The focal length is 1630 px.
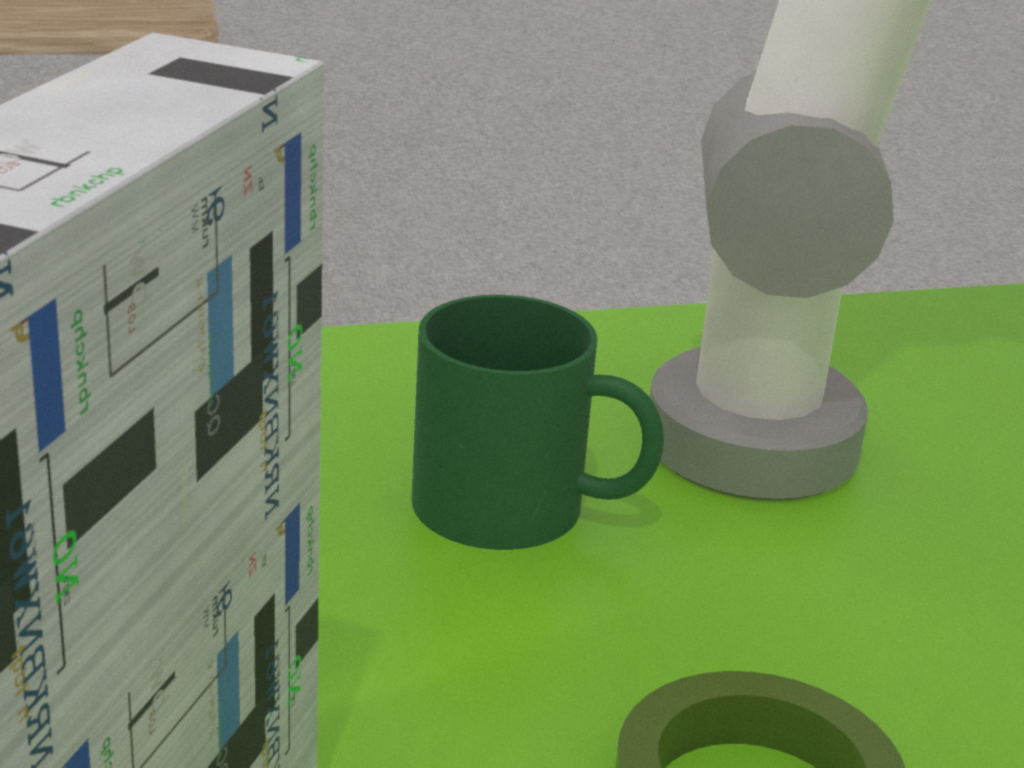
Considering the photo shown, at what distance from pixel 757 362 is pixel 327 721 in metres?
0.281

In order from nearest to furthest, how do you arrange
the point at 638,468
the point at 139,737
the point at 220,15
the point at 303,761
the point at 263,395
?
1. the point at 139,737
2. the point at 263,395
3. the point at 303,761
4. the point at 638,468
5. the point at 220,15

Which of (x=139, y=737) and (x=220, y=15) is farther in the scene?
(x=220, y=15)

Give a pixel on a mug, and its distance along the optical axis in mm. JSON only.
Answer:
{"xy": [513, 423], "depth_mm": 715}

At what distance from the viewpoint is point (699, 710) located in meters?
0.623

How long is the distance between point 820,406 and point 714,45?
313.9 centimetres

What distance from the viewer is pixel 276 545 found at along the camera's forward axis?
507mm

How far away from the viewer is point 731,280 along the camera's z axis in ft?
2.554

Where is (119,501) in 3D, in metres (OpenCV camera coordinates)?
(-0.097, 0.029, 0.404)

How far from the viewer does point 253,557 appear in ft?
1.613

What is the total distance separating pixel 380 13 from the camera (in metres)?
3.889

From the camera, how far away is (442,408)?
28.49 inches

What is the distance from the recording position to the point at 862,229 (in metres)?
0.736

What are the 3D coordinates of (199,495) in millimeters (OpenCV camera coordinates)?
(-85, 30, 447)

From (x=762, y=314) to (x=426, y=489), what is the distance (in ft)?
0.588

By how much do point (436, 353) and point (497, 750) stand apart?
0.181 m

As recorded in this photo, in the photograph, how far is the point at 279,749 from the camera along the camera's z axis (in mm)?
547

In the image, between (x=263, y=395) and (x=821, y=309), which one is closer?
(x=263, y=395)
